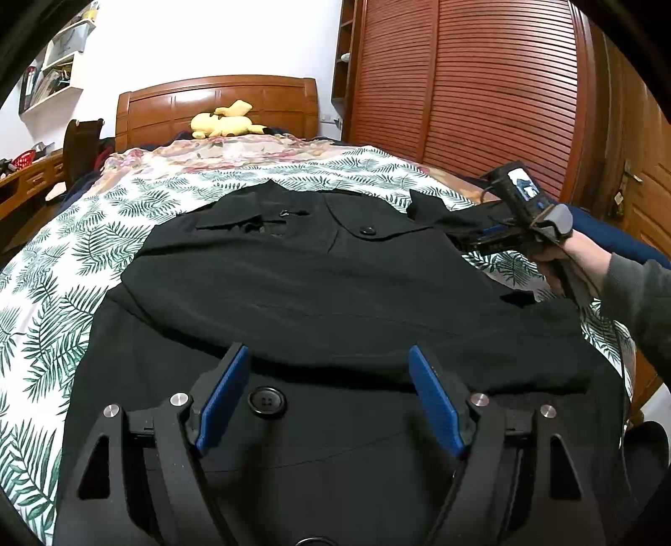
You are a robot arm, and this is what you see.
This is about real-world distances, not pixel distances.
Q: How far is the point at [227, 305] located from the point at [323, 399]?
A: About 10cm, straight-line.
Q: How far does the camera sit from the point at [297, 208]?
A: Its depth is about 39cm.
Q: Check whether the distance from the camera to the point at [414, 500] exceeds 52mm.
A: yes
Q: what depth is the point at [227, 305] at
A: It's 19cm away.
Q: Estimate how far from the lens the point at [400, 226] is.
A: It's 35cm away.
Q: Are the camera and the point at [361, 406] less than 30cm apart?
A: yes
